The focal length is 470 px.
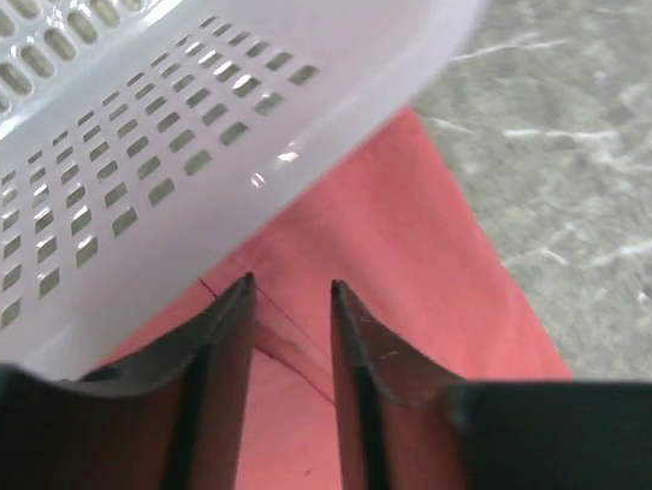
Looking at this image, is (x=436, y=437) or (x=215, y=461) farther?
(x=215, y=461)

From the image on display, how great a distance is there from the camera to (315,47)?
0.111m

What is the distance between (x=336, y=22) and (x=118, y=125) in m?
0.070

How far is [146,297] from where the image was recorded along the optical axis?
94 millimetres

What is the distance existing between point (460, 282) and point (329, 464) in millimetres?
132

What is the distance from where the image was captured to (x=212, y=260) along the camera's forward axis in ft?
0.314

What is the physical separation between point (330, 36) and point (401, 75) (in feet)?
0.079

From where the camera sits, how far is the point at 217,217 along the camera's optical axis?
94 mm

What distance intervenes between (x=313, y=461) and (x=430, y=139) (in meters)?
0.194

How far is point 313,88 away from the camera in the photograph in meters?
0.102

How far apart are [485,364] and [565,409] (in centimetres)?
29.0

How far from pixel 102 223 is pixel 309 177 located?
50mm

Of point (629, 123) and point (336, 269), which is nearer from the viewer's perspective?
point (336, 269)

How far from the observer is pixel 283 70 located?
11.2 centimetres

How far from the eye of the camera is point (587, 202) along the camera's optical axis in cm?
29.2

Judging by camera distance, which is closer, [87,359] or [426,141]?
[87,359]

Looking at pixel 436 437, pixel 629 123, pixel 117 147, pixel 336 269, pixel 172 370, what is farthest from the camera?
pixel 629 123

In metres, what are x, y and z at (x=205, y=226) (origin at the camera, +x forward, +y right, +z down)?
(0.094, -0.024, -0.004)

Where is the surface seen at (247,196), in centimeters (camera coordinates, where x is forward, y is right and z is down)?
(9.4, -1.6, -1.0)

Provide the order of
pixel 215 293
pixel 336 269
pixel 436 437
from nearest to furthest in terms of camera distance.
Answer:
pixel 436 437 < pixel 215 293 < pixel 336 269

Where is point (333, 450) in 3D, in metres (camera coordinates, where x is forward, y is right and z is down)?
(0.278, 0.004, 0.120)

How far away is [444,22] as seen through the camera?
0.318ft

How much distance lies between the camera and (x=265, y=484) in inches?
10.60
